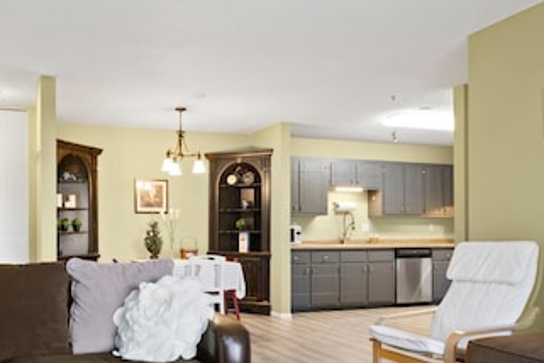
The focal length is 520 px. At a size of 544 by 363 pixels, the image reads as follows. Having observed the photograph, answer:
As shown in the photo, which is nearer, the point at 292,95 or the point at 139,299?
the point at 139,299

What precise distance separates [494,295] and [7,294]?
2.97 meters

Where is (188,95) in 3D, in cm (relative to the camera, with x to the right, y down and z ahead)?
(-91, -90, 557)

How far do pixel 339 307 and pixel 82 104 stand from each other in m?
4.53

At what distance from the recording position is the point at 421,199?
8.86 m

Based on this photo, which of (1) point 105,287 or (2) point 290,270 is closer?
(1) point 105,287

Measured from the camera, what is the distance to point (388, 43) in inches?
170

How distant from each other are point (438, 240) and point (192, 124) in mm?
4638

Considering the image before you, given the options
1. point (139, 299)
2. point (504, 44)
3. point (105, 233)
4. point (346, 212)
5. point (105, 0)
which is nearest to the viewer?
point (139, 299)

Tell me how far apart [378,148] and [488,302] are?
18.1ft

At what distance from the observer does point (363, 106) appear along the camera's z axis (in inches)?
249

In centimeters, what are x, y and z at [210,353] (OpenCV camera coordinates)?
(-28, 78, 227)

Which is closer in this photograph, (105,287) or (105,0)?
(105,287)

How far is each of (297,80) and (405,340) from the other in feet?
9.01

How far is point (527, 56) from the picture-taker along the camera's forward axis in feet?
12.8

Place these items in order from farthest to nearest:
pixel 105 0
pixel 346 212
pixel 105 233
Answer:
pixel 346 212 > pixel 105 233 > pixel 105 0

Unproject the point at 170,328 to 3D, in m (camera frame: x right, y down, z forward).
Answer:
(-0.47, 0.68, 2.29)

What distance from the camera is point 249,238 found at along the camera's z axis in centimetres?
747

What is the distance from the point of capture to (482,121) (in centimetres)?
424

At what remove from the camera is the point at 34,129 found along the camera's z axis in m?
5.62

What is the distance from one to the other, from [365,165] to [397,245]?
132 cm

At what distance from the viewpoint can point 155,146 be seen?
724 cm

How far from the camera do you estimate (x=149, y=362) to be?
2215 millimetres
